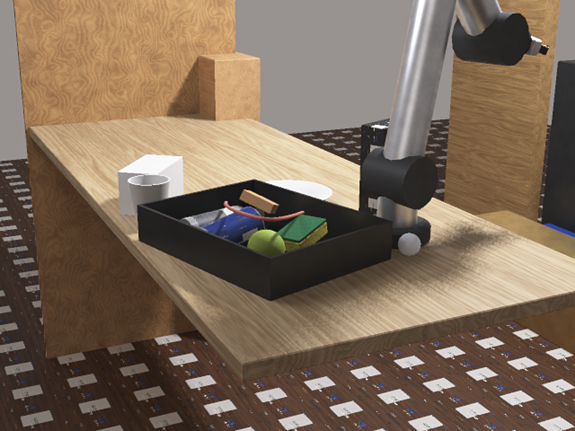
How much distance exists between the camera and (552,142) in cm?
342.1

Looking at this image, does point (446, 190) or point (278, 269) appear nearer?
point (278, 269)

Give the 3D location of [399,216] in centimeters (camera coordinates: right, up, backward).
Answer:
(21.8, -0.3, -159.5)

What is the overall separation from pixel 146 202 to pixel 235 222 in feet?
0.829

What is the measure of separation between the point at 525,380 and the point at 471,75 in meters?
2.026

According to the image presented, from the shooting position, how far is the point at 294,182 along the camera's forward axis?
197.7 centimetres

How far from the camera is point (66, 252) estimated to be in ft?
9.436

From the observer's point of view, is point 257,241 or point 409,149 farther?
point 409,149

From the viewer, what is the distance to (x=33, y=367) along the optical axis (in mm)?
2892

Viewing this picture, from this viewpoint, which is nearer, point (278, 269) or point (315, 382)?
point (278, 269)

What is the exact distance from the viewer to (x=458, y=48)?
1.657 metres

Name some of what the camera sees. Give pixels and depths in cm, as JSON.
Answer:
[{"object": "ball", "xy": [409, 244], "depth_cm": 153.1}]

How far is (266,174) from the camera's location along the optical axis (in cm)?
212.8

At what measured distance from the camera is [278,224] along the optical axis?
172.0 centimetres

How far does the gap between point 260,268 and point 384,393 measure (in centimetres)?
152.2

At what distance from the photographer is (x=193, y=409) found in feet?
8.626

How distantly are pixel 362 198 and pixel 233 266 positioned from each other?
1.453ft

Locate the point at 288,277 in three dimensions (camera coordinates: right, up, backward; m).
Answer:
(0.002, -0.102, -1.361)
